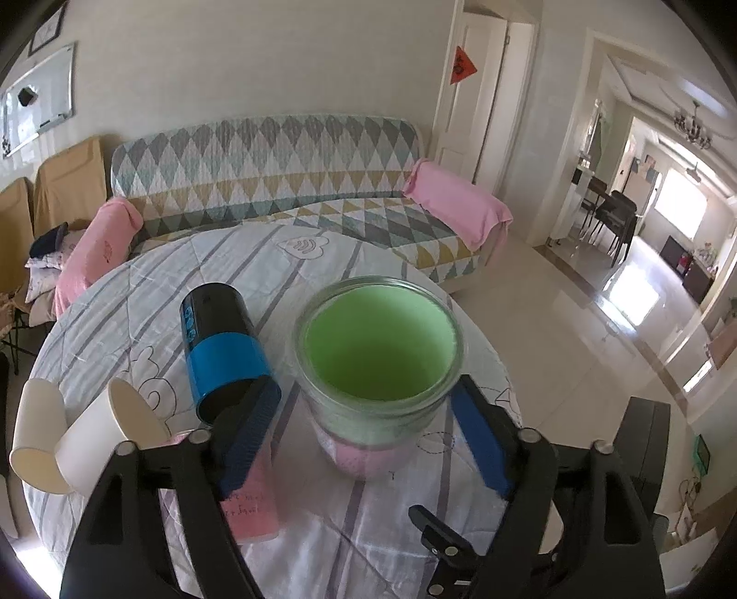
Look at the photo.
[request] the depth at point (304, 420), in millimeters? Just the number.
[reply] 203
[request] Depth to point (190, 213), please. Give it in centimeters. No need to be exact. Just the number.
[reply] 103
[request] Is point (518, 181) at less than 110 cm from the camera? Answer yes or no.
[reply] no
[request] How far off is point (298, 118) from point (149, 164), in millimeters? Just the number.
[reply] 717
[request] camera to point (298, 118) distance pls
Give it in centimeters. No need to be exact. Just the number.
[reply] 112
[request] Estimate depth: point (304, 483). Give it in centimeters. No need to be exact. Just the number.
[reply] 17
